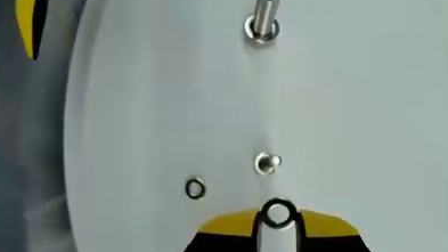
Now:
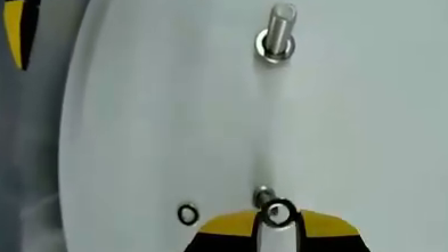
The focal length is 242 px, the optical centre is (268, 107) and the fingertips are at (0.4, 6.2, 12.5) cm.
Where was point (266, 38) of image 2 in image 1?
[253, 22]
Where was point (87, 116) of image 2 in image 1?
[90, 110]
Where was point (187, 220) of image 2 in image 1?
[194, 194]
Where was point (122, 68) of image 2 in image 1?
[123, 61]
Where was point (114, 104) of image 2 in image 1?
[117, 94]
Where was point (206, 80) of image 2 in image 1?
[203, 64]
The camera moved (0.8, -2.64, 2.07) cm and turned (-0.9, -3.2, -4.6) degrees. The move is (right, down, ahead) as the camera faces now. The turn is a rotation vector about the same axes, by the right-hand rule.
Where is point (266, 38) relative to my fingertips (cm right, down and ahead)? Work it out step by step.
In image 1: (253, 22)
Lens distortion: small
Without the rotation = (253, 22) rotated by (0.9, 3.2, 4.6) degrees = (274, 17)
Shift in y = 17 - 38 = -21 px
Pixels from centre = 17 - 107 = -90 px
Depth = (focal length * move down - pixels from centre * move ahead) / shift = (242 * (-2.64) - (-90) * 2.07) / (-21) = (-638.88 - (-186.3)) / (-21) = -452.58 / (-21) = 21.6 cm
Right of the camera = (x - centre x) * depth / focal length = (266 - 268) * 21.6 / 242 = -0.2 cm
Down from the camera = (y - centre y) * depth / focal length = (38 - 107) * 21.6 / 242 = -6.2 cm
From the fingertips = (right, down, depth) - fingertips = (-0.2, -6.2, 21.6) - (0.4, 6.2, 12.5) = (-0.6, -12.4, 9.1) cm
Is that point where the fingertips would close? no
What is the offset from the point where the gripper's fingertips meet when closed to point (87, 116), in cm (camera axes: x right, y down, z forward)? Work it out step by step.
In image 1: (90, 110)
Lens distortion: too large to triangulate
Depth by eye ≈ 19.3 cm
Right of the camera ≈ -18.2 cm
Down from the camera ≈ 1.0 cm
From the fingertips = (right, down, depth) - fingertips = (-18.2, 1.0, 19.3) - (0.4, 6.2, 12.5) = (-18.6, -5.2, 6.8) cm
Is that point where the fingertips would close? no
